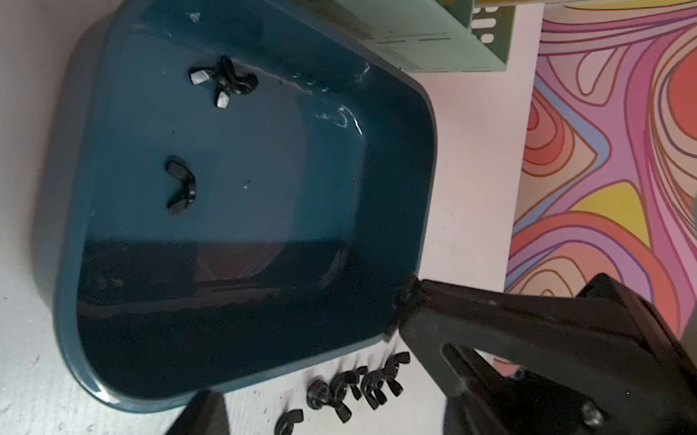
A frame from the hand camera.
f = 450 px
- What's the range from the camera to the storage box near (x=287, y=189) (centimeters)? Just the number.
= 29.8
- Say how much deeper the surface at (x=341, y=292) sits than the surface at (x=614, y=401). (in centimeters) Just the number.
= 19.5
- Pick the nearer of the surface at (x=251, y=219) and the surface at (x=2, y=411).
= surface at (x=2, y=411)
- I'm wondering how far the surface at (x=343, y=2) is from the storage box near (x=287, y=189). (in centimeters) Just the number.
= 11.7
